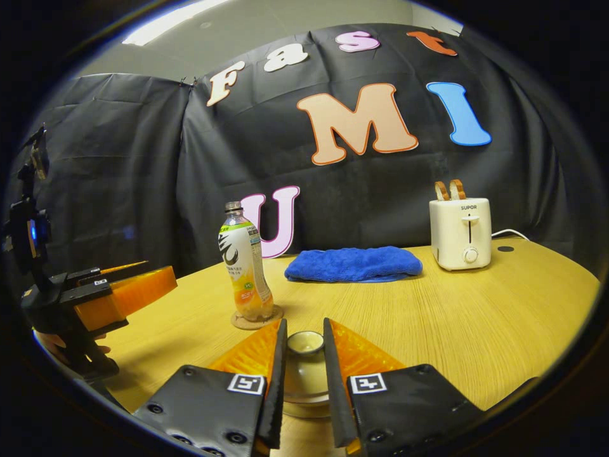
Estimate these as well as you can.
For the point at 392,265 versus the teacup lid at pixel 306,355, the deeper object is the point at 392,265.
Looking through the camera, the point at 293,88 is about 65.3cm away.
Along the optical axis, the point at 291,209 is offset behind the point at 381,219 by 9.5cm.
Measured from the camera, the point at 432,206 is 42.0cm away.
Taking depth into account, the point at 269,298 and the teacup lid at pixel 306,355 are 19.2cm apart.
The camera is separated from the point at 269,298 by 28.5cm.
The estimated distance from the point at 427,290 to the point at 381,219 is 36.4cm.
